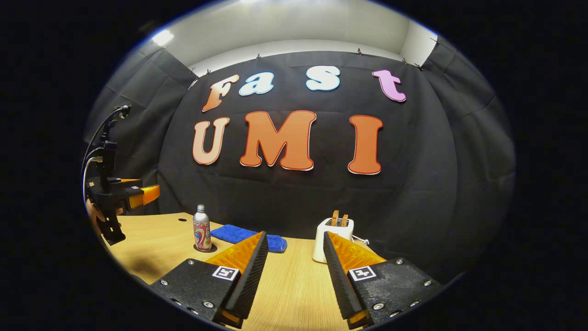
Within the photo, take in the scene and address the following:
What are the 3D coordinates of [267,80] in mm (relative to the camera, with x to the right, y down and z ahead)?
(-194, -669, 792)

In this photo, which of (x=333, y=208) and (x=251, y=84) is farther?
(x=251, y=84)

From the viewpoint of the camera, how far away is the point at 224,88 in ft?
2.843

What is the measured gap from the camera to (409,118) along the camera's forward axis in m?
0.539

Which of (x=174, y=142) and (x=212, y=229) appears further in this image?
(x=174, y=142)

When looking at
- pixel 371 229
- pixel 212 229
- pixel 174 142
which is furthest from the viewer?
pixel 174 142

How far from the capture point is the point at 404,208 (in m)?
0.531

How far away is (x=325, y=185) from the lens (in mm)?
648

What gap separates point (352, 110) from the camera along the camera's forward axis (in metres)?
0.621

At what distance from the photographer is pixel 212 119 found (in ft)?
2.730

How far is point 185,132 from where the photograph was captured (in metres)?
0.877

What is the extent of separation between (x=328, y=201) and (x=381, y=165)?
12.11 inches

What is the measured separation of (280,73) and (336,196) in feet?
3.026

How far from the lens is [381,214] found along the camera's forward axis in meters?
0.570

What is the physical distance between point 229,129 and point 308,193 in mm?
613

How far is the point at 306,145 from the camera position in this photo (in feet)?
2.198

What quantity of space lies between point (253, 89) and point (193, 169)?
0.733 metres

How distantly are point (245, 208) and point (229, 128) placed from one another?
537 millimetres

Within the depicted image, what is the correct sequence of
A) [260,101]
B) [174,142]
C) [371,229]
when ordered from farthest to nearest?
[174,142], [260,101], [371,229]

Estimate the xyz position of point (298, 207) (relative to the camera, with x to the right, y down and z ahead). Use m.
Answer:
(0.010, 0.211, 0.683)

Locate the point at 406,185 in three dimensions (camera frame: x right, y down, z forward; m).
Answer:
(0.515, 0.090, 0.534)

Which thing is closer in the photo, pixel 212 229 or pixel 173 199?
pixel 212 229

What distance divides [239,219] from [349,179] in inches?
24.94
